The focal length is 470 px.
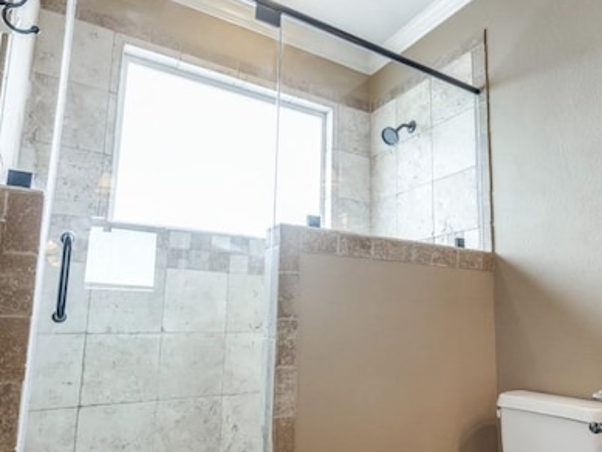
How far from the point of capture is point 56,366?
218 centimetres

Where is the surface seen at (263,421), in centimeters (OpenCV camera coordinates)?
(-12, 66, 157)

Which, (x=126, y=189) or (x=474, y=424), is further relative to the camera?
(x=126, y=189)

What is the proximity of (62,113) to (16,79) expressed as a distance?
57 cm

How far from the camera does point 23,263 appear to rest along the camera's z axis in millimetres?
1267

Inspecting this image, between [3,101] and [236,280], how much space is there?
1.37 m

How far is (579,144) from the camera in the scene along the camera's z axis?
173 cm

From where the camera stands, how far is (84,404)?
7.23 feet

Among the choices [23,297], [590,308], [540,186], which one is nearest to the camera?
[23,297]

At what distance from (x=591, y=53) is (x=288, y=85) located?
150 cm

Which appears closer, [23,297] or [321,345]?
[23,297]

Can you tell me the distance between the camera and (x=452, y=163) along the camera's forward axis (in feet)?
7.78

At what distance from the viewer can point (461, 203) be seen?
2.28 metres

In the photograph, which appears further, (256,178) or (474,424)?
(256,178)

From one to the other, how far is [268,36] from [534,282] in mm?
1802

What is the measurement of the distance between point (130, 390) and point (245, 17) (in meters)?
1.93

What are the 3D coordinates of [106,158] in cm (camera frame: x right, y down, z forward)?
(-92, -32, 242)

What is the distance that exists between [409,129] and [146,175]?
1.44 m

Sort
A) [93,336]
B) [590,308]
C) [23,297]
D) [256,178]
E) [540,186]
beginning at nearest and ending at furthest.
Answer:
[23,297], [590,308], [540,186], [93,336], [256,178]

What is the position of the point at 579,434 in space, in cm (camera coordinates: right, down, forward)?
(89, 67, 137)

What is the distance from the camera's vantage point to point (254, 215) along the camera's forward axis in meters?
2.68

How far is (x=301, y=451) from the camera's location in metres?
1.55

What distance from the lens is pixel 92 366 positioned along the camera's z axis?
224 centimetres
